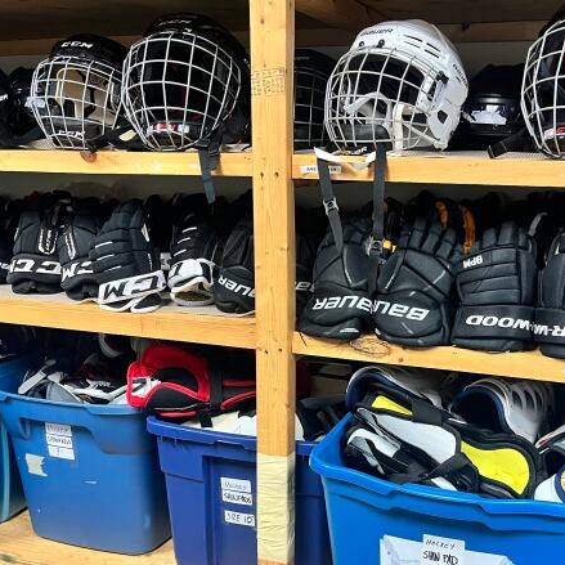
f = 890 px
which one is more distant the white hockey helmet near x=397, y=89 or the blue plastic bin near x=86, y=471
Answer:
The blue plastic bin.
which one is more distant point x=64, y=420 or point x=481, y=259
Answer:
Point x=64, y=420.
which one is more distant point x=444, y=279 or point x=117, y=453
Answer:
Point x=117, y=453.
